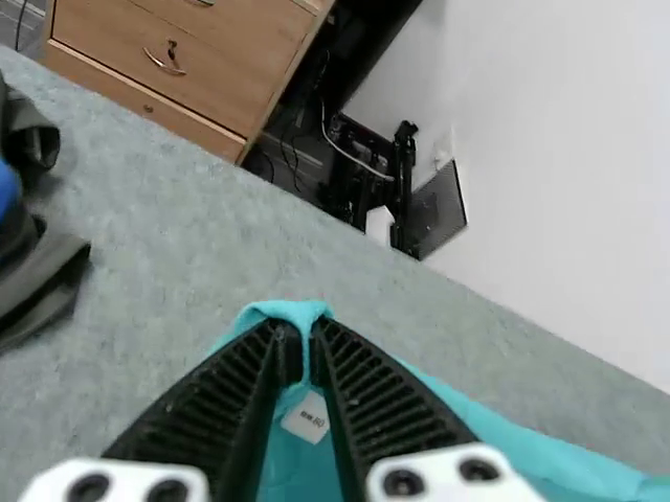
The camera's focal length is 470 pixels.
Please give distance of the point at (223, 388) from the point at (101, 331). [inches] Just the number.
11.1
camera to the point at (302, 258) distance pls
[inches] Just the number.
18.4
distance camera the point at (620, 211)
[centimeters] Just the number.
70.6
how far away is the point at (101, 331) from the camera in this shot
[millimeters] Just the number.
341
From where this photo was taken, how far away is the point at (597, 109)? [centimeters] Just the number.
81.4
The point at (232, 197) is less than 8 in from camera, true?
Nope.
